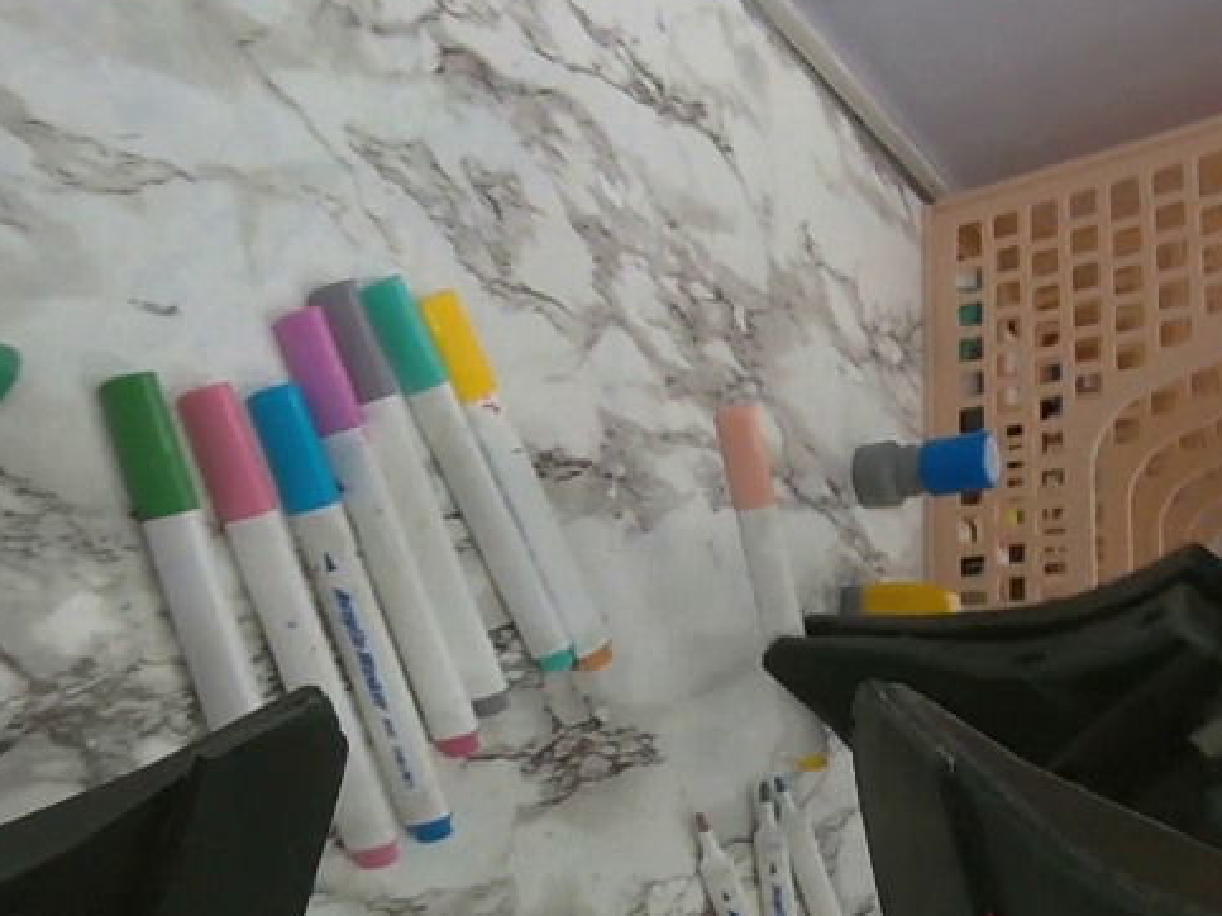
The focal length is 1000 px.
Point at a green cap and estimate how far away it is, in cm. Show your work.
Pixel: (140, 423)
Endpoints: (125, 376), (169, 514)
Size in pixels = √((169 - 125)² + (514 - 376)²) = 145 px
True size ≈ 3.0 cm
Distance from the camera = focal length × true size / size in pixels = 1000 × 3.0 / 145 = 20.7 cm
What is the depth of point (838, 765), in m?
0.46
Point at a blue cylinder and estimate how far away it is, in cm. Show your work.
Pixel: (955, 466)
Endpoints: (918, 470), (1000, 457)
Size in pixels = √((1000 - 918)² + (470 - 457)²) = 83 px
True size ≈ 3.7 cm
Distance from the camera = focal length × true size / size in pixels = 1000 × 3.7 / 83 = 44.6 cm
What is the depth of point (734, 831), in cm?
38.6
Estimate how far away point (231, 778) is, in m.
0.11
